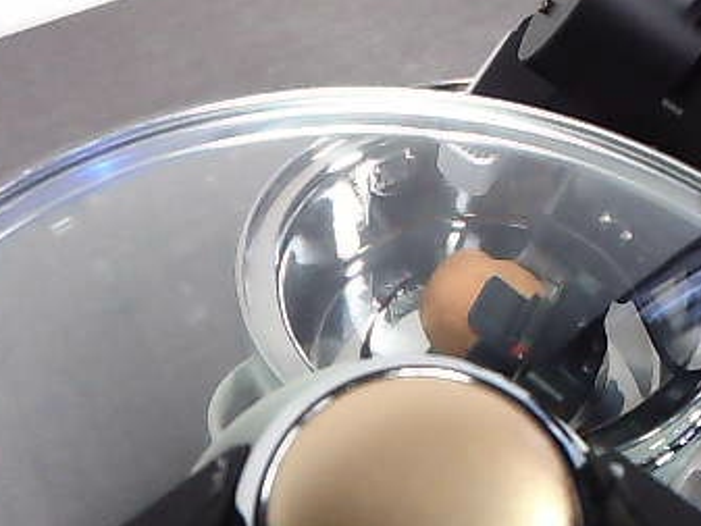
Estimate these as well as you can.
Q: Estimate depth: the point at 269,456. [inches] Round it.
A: 4
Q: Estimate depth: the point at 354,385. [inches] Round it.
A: 5
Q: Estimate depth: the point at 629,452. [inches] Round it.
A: 10
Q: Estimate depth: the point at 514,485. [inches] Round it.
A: 4
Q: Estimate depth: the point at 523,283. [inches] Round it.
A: 9
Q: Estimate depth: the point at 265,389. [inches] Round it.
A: 9
